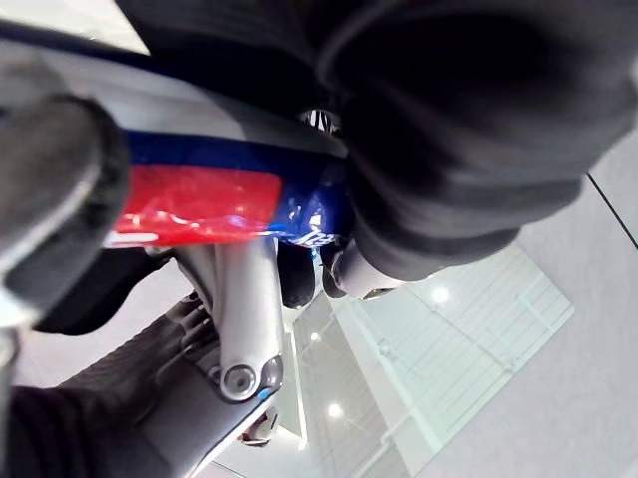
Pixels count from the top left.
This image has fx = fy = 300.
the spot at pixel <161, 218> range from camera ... 6.7 cm.
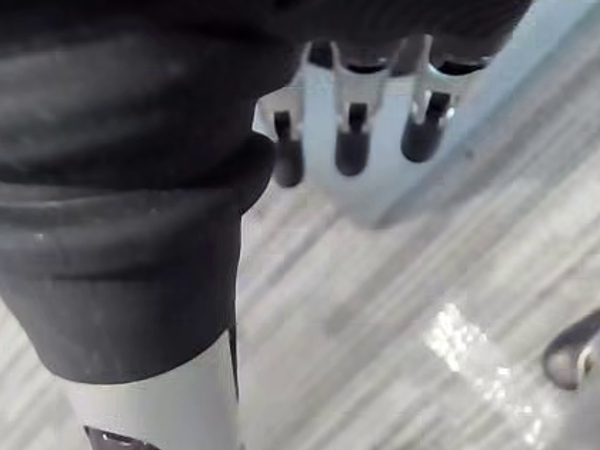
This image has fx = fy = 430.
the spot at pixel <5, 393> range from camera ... 89.5 cm.
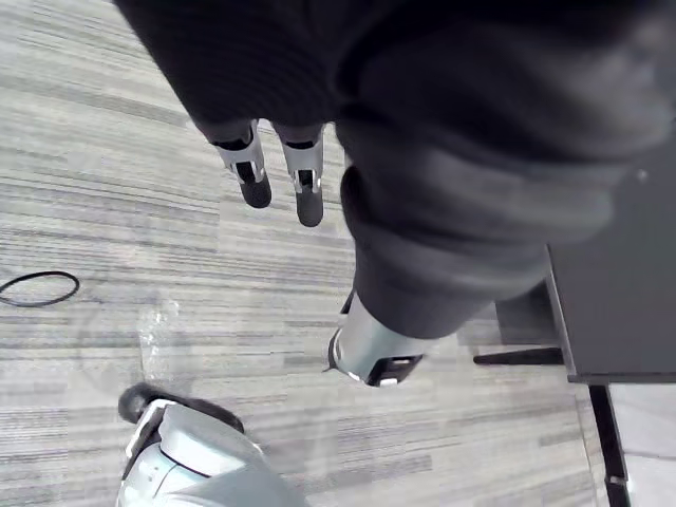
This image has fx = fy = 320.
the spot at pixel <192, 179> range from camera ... 62.7 cm.
